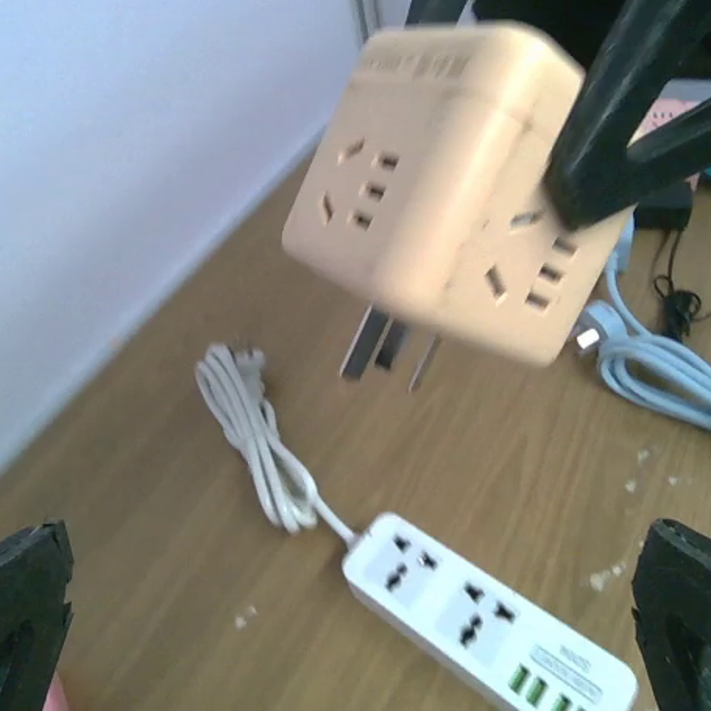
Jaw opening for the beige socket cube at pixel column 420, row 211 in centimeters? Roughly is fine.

7

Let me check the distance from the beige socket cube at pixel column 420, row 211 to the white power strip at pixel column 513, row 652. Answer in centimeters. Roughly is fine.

28

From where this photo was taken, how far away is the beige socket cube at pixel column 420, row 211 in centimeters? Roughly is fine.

11

